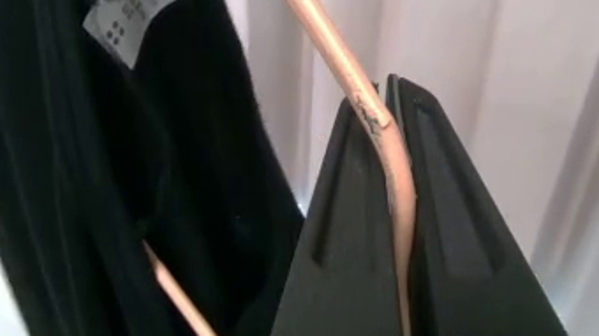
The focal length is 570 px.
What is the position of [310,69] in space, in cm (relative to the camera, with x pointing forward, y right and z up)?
(118.2, 2.5, 20.7)

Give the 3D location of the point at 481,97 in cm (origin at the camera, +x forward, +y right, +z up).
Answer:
(97.3, 31.8, 12.3)

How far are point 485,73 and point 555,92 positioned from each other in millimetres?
118

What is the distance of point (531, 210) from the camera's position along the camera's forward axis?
1.056m

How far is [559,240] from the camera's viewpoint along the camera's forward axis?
108.0 centimetres

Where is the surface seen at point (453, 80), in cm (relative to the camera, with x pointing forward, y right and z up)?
(98.4, 27.2, 15.6)

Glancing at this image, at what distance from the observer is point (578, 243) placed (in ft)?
3.447

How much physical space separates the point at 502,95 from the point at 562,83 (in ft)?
0.338

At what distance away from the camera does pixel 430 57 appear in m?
0.982

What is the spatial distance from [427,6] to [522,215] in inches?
17.42

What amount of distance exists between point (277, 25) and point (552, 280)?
743 millimetres

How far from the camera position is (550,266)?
44.03 inches

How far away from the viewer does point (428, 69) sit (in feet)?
3.278

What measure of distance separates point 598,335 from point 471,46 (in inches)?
25.56

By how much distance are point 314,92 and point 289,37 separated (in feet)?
0.424

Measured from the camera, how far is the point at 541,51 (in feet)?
2.833

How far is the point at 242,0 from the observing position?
1.066 m

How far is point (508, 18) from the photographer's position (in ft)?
2.831
